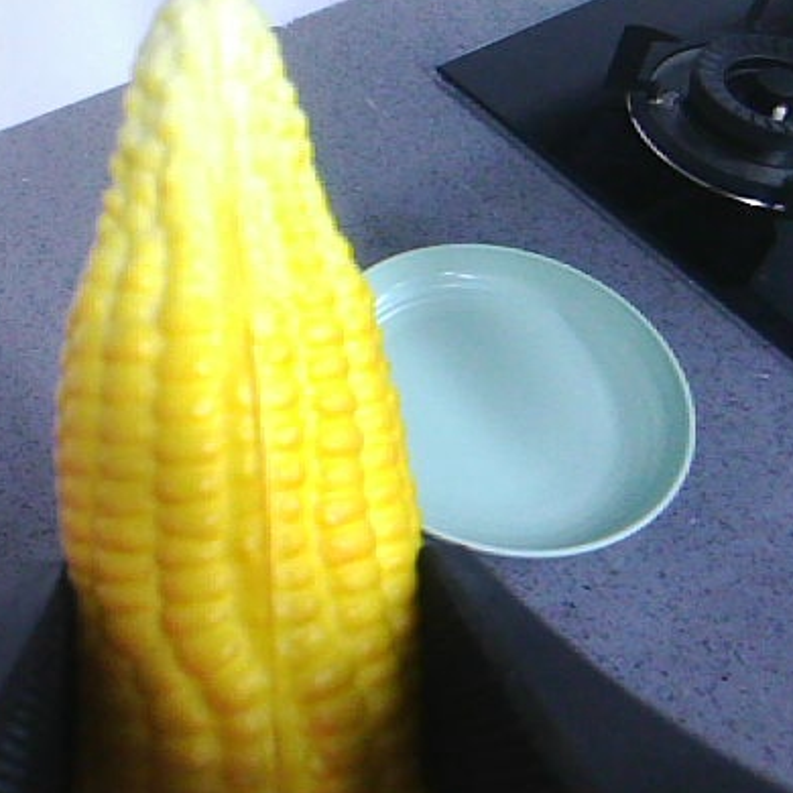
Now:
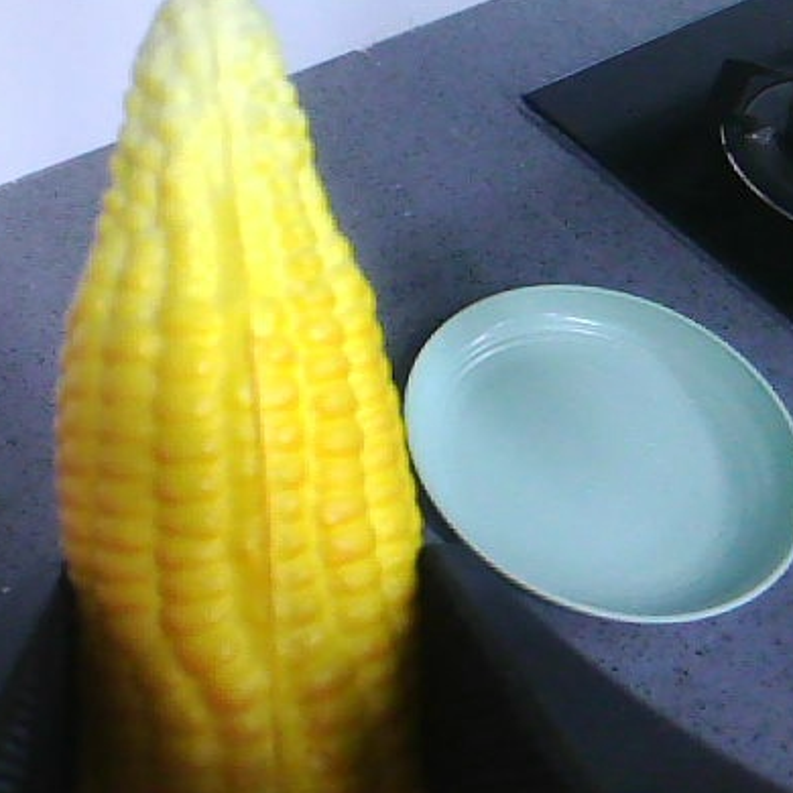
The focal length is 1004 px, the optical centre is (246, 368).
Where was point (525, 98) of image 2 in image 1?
[440, 69]
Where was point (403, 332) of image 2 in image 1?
hidden
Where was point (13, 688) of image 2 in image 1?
on the gripper
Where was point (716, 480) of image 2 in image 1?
[608, 426]
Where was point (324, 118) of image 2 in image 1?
hidden
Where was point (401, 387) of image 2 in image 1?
hidden
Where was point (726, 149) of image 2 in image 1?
[632, 115]
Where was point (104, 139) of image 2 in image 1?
[25, 113]
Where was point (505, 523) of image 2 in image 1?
hidden
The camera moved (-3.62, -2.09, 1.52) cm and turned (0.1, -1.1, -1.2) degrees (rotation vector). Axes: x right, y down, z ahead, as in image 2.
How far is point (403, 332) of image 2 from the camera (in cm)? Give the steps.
Match in image 1: hidden, so can't triangulate
Estimated depth ≈ 56.3 cm
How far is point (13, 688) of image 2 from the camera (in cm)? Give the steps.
Match in image 1: it moves with the camera, so can't triangulate
Estimated depth ≈ 8.8 cm
